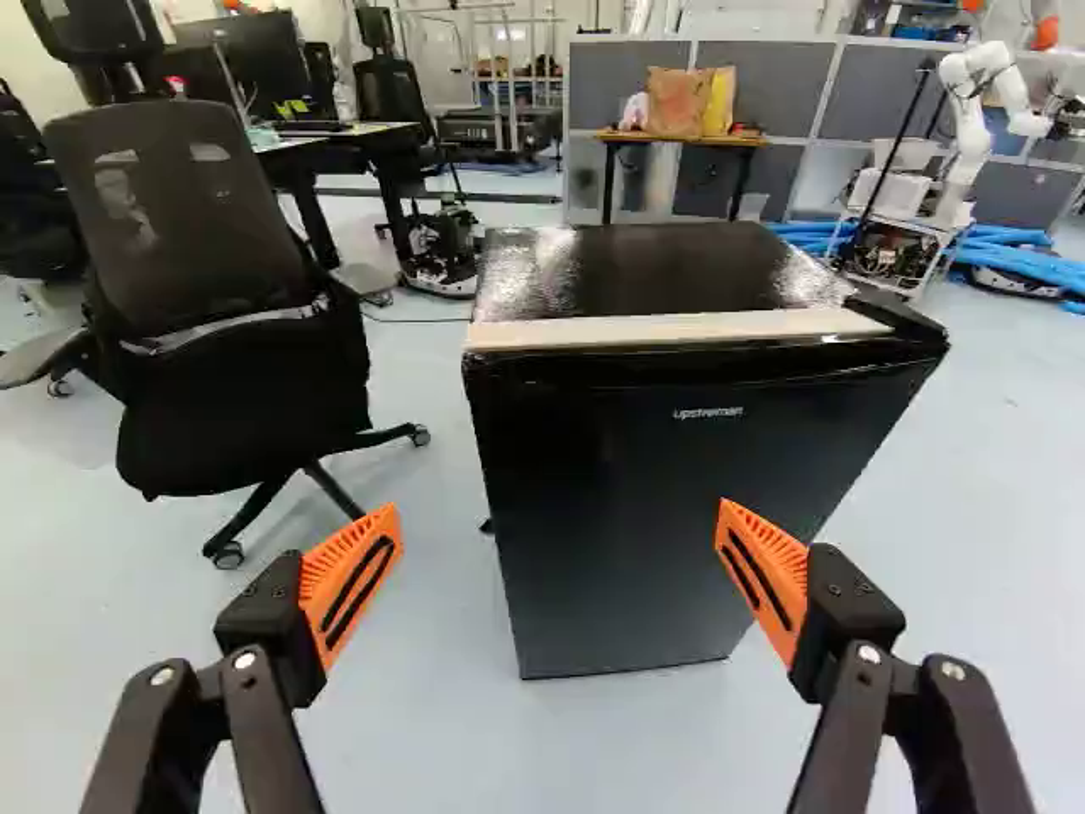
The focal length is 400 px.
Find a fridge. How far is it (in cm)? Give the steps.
Position in the image: (678, 434)
Edge pixels: (481, 457), (886, 436)
Size in the image = √((886 - 481)² + (457 - 436)²) = 406 px
True size ≈ 44.5 cm
Depth = focal length · true size / size in the image = 400 · 44.5 / 406 = 43.8 cm
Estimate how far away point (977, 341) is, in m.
2.018
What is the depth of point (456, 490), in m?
1.271
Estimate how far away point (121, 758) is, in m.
0.079
